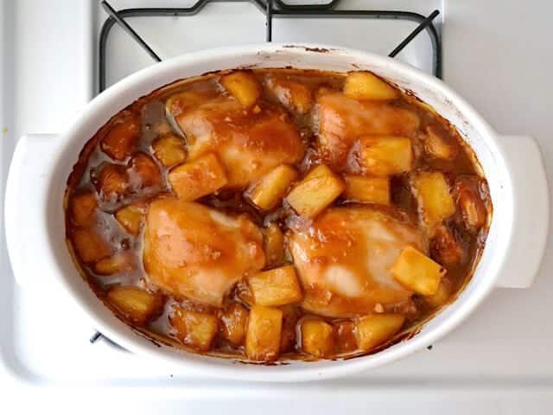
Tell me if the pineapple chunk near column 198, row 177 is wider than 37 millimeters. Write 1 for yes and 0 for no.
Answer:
0
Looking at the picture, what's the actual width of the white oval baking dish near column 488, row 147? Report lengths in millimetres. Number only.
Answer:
226
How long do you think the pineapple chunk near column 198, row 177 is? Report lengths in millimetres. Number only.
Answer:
37
